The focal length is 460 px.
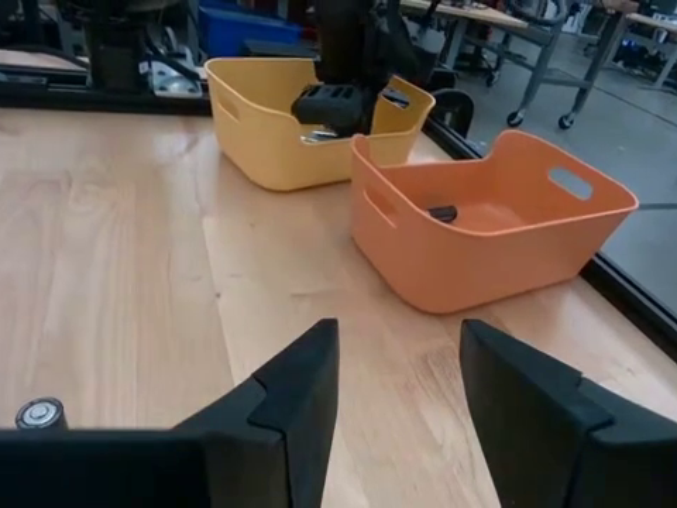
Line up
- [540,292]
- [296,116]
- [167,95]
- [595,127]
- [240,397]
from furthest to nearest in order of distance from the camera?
1. [595,127]
2. [167,95]
3. [296,116]
4. [540,292]
5. [240,397]

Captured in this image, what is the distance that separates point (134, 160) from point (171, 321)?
0.684 ft

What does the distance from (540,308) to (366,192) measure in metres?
0.159

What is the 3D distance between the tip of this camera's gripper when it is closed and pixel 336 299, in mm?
205

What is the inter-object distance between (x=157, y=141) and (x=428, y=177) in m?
0.264

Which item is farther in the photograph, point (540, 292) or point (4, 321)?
point (540, 292)

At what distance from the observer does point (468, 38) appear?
3477 millimetres

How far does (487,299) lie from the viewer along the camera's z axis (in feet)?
1.067

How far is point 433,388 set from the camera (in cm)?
26.4

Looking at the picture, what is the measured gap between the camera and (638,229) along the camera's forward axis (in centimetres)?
245.9

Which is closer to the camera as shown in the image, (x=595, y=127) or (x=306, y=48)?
(x=306, y=48)

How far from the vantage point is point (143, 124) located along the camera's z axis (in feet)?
1.582

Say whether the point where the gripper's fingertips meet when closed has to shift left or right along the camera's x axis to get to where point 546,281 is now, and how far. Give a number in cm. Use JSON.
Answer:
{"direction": "right", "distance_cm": 14.4}

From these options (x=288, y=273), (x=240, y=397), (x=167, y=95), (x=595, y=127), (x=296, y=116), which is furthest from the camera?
(x=595, y=127)

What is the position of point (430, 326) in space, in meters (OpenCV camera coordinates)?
(0.062, 0.049, 0.306)

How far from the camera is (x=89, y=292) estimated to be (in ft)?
0.923

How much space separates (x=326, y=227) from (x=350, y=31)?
0.167 metres

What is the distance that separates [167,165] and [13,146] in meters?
0.126

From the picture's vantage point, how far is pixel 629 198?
0.338 meters

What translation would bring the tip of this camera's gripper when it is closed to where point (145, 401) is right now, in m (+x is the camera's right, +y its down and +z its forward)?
(-0.111, 0.054, 0.122)

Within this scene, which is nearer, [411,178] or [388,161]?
[411,178]

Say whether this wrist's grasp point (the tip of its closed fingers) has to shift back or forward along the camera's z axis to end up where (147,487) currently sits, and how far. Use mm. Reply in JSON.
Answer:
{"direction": "back", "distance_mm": 71}

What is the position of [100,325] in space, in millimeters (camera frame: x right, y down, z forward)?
(-133, 40, 263)

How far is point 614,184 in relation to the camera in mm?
354

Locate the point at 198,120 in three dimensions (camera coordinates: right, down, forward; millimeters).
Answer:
(-154, -147, 513)

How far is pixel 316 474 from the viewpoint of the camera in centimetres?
8.1

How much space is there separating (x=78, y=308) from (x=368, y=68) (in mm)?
299
